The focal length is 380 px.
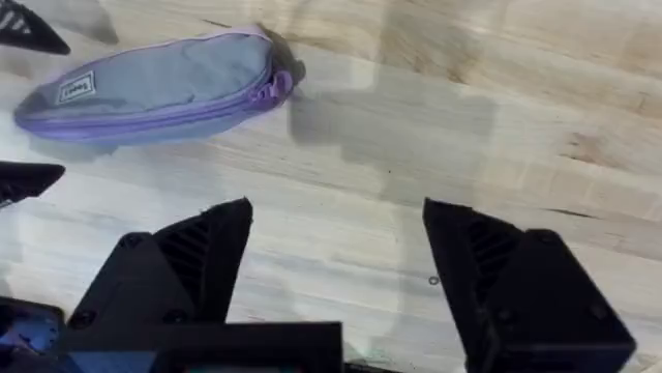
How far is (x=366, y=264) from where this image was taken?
44.2 cm

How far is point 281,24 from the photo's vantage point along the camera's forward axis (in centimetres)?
34.2

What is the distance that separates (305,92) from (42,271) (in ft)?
1.29

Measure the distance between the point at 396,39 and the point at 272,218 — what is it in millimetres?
225

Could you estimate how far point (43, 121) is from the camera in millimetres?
297

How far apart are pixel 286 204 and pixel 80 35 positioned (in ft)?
0.83

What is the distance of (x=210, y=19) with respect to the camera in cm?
34.2

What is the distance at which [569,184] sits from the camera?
39.5 centimetres

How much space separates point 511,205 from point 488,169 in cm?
5.2

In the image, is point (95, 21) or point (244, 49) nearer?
point (244, 49)

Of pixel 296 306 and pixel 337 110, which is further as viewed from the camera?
pixel 296 306

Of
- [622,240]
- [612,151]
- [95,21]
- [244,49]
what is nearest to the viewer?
[244,49]

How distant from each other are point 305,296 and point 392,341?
0.427ft

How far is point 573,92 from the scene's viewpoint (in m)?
0.36

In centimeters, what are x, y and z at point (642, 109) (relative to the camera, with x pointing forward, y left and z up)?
(36.2, -29.5, 6.9)

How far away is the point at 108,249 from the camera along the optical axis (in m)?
0.45

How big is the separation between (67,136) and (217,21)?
0.16 metres

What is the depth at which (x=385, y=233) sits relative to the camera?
1.394 feet

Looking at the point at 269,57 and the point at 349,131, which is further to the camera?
the point at 349,131

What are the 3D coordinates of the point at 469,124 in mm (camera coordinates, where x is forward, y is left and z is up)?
(373, -132, 55)

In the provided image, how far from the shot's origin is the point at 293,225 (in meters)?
0.42

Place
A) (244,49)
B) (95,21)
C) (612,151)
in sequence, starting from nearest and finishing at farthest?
(244,49), (95,21), (612,151)

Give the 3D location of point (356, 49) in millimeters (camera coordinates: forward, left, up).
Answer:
(349, -19, 121)
